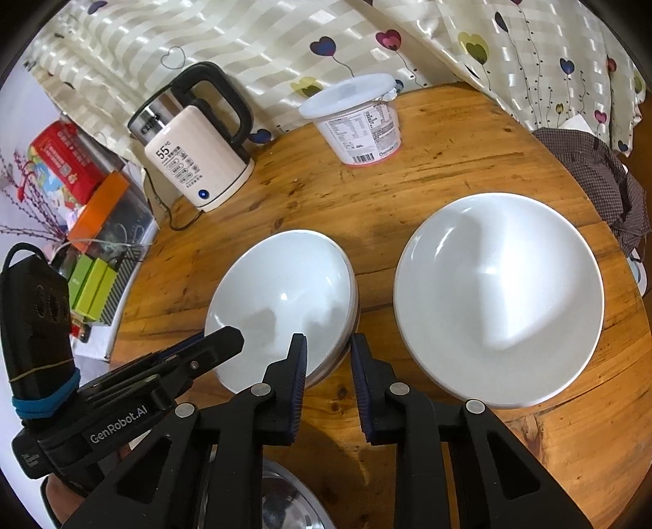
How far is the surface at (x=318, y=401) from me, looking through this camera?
Judging by eye, the surface at (x=318, y=401) is 16.4 cm from the camera.
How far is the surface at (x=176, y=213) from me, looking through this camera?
Judging by eye, the surface at (x=176, y=213) is 52.4 cm from the camera.
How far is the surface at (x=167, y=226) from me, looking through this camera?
Judging by eye, the surface at (x=167, y=226) is 51.1 cm from the camera.
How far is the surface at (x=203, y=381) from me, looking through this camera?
Judging by eye, the surface at (x=203, y=381) is 22.0 cm from the camera.
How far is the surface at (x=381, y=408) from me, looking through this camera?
Judging by eye, the surface at (x=381, y=408) is 7.3 cm from the camera.
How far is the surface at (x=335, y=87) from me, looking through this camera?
Judging by eye, the surface at (x=335, y=87) is 25.3 cm from the camera.
